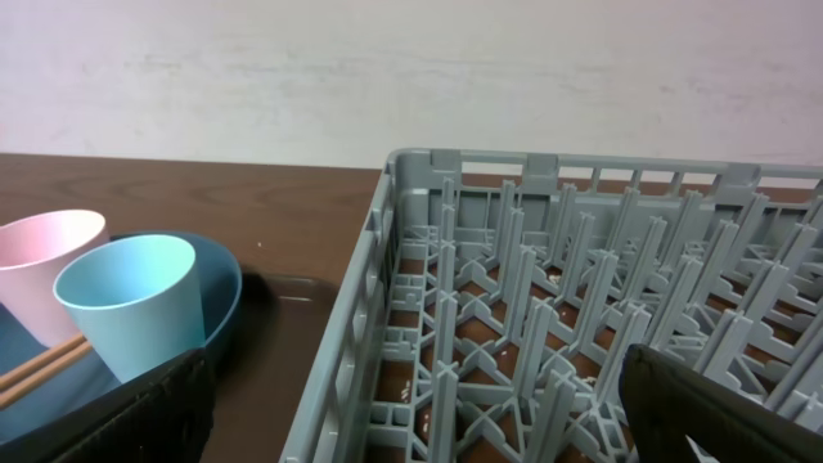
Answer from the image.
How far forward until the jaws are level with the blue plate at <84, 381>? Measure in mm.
Roughly 141 mm
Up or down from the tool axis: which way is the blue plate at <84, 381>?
Down
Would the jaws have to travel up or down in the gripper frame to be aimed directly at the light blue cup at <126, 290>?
Down
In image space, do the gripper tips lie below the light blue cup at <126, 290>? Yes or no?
Yes
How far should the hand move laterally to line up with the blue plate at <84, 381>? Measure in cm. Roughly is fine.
22 cm to the left
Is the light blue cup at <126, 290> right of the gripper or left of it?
Left
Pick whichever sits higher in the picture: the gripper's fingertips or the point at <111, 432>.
The gripper's fingertips
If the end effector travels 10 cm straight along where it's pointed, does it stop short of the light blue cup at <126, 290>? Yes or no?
Yes
